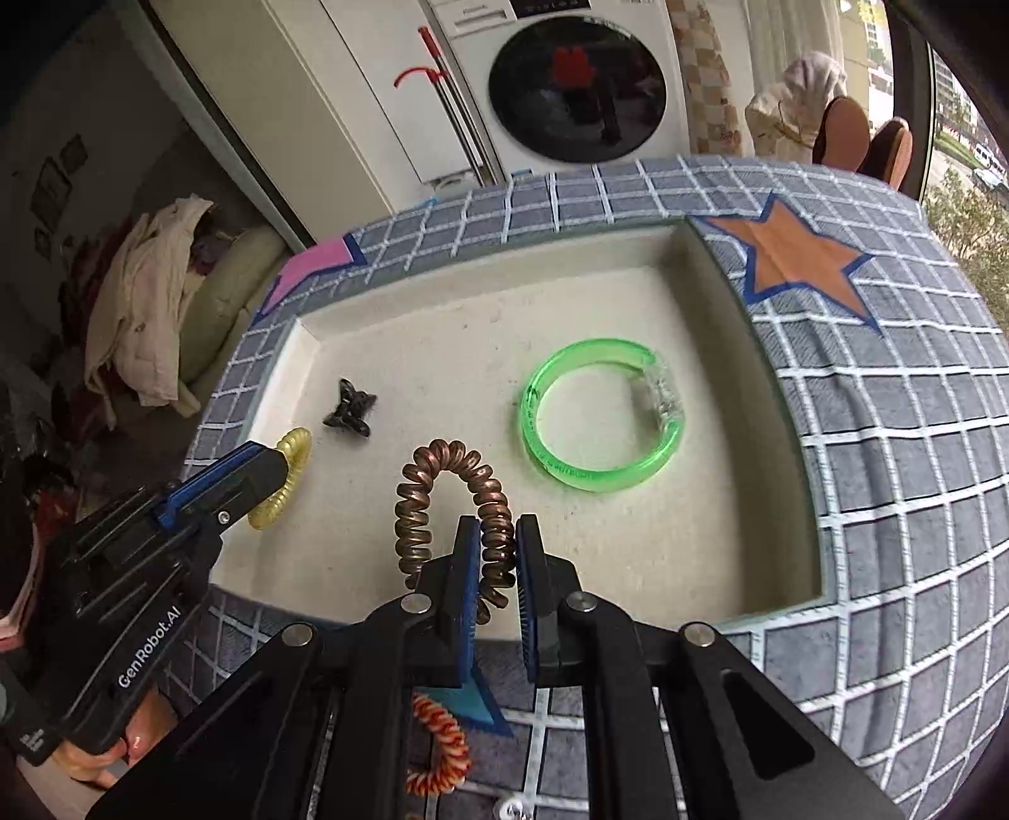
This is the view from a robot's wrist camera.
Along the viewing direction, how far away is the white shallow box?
13.3 centimetres
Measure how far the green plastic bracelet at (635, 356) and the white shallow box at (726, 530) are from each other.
9.2 centimetres
